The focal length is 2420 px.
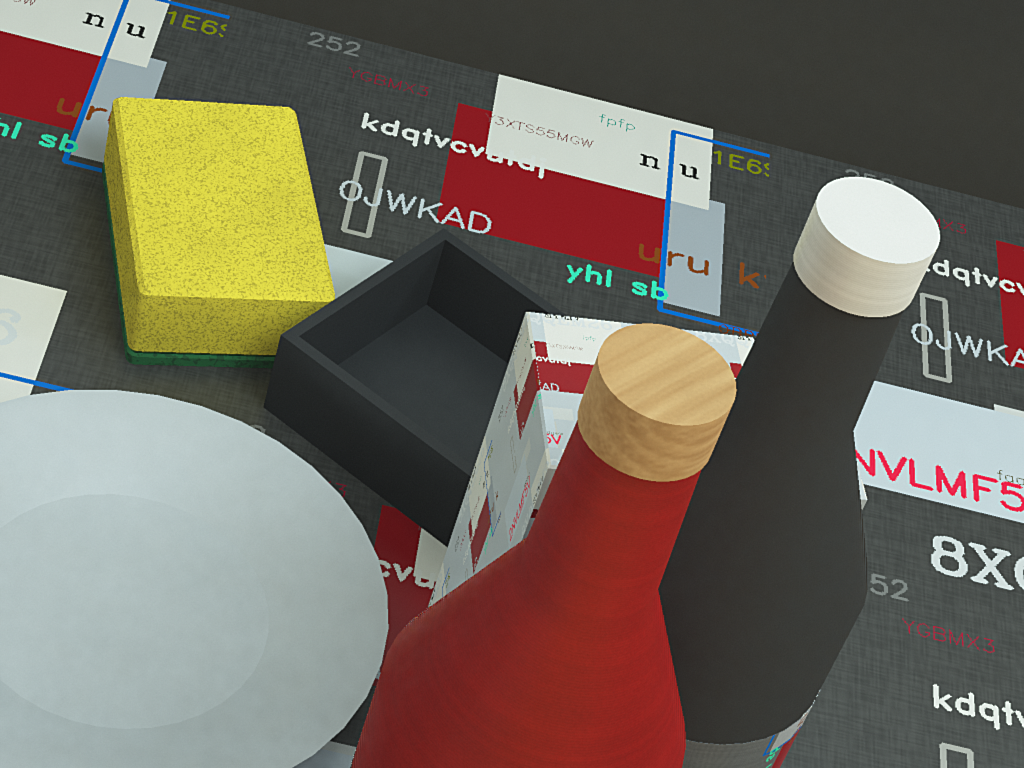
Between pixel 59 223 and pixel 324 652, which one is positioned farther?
pixel 59 223

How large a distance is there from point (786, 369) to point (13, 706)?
0.311 m

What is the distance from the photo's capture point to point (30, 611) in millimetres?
798

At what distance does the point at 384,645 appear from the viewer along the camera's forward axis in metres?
0.808

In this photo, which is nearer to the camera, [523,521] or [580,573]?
[580,573]

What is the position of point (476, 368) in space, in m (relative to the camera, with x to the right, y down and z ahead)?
(-0.014, -0.006, 0.935)

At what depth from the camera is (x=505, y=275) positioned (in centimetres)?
92.4

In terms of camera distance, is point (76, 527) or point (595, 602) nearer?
point (595, 602)

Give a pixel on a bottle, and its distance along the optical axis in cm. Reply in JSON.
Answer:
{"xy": [790, 485], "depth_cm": 59.5}

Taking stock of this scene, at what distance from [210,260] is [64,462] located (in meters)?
0.098

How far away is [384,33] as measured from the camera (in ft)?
3.921

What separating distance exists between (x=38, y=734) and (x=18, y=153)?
0.294 metres

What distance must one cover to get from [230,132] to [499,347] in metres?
0.135

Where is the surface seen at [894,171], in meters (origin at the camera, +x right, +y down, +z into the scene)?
(0.193, -0.107, 1.222)

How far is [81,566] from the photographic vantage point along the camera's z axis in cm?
81.7

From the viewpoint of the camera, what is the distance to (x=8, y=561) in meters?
0.811

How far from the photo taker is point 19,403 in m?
0.846

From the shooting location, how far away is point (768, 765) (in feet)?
2.154
